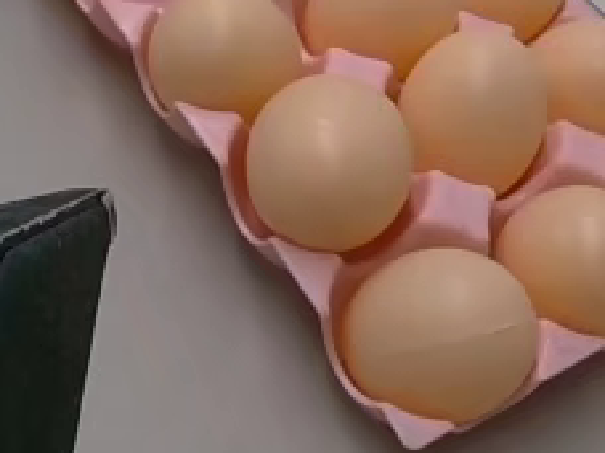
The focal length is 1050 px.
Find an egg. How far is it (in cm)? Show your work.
Location: (439, 332)
Edges: (345, 311), (537, 352)
Size in the image = √((537 − 345)² + (352 − 311)²) = 196 px
Real size ≈ 4.3 cm
Distance from the camera = focal length × real size ÷ size in the image = 1050 × 4.3 ÷ 196 = 23.0 cm
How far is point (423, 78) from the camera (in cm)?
27.5
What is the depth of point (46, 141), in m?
0.291
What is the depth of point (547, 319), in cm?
24.6
